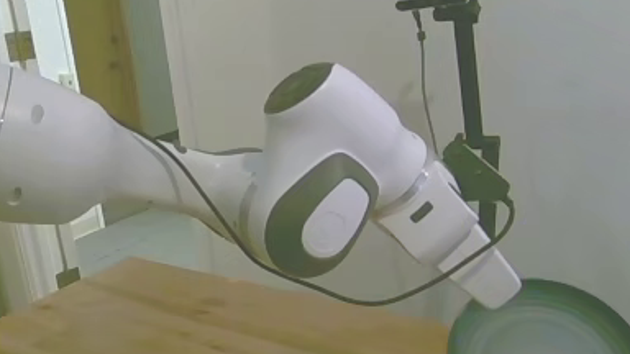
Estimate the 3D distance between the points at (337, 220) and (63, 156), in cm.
22.3
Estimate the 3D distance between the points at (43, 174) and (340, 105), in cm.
24.2
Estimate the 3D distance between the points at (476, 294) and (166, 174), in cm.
28.9
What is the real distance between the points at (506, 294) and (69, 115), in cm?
39.1
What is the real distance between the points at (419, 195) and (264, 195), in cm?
14.1
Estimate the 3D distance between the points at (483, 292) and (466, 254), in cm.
3.9
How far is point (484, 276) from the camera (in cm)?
54.4
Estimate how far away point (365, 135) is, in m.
0.533
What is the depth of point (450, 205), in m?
0.540
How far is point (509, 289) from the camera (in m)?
0.551
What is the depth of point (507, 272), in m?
0.545
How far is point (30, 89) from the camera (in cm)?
42.8
